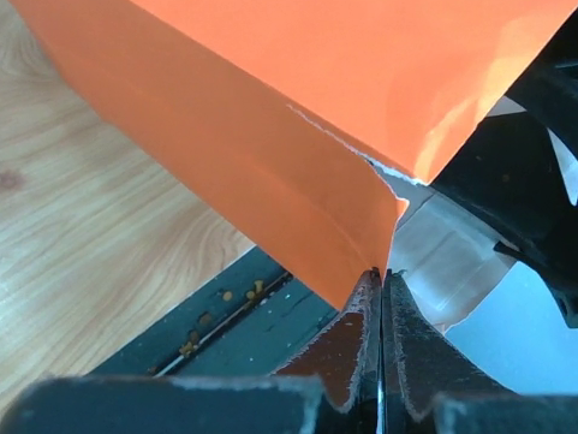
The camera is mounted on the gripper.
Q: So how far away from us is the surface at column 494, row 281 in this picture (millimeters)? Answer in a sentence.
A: The distance from the camera to the surface at column 494, row 281 is 211 mm.
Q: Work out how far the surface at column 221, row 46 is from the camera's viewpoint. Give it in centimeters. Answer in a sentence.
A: The camera sees the surface at column 221, row 46 at a depth of 12.6 cm.
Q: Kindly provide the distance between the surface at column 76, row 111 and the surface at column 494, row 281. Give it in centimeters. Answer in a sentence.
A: The distance separating the surface at column 76, row 111 and the surface at column 494, row 281 is roughly 25.9 cm.
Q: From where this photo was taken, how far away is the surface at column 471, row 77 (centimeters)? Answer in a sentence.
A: The surface at column 471, row 77 is at a depth of 10.3 cm.
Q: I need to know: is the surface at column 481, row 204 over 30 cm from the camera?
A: no
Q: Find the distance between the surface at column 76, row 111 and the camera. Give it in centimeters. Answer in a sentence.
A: The depth of the surface at column 76, row 111 is 33.2 cm.
